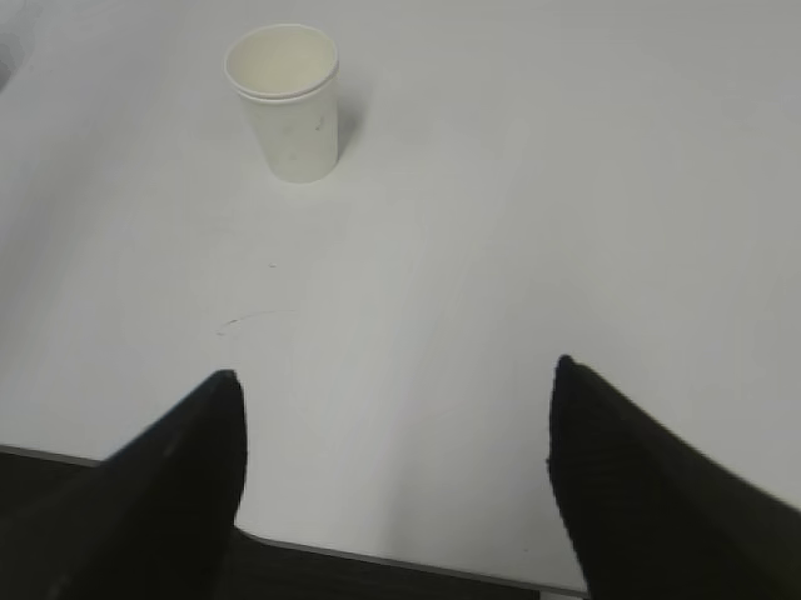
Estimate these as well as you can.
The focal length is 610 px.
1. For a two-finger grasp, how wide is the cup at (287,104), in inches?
2.5 inches.
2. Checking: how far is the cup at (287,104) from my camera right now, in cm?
38.4 centimeters.
